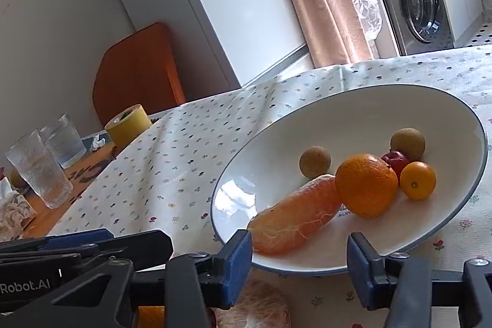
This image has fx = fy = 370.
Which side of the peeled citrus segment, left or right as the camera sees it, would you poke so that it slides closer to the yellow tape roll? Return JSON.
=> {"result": "right"}
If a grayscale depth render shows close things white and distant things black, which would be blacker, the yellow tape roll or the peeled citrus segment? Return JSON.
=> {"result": "the yellow tape roll"}
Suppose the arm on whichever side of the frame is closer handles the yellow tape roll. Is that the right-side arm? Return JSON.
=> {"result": "no"}
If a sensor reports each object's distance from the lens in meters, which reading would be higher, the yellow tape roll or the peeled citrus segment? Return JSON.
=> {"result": "the yellow tape roll"}
